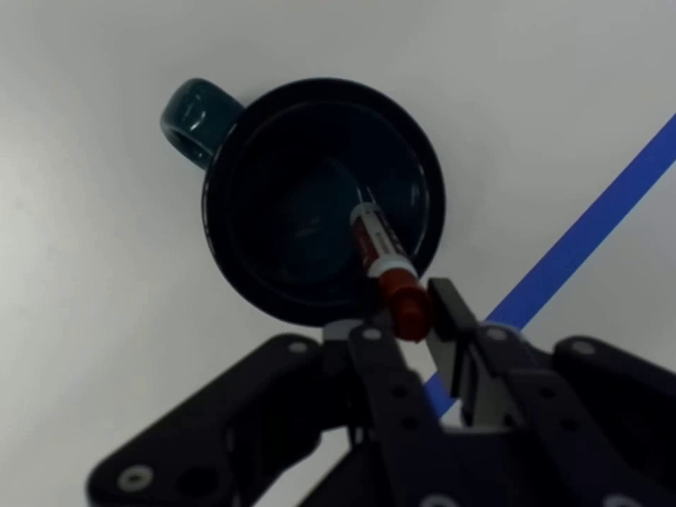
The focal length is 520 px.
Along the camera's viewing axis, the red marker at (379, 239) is 20 cm out.
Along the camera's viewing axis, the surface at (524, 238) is 34 cm out.
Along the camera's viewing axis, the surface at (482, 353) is 12 cm out.
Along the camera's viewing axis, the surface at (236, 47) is 29 cm out.
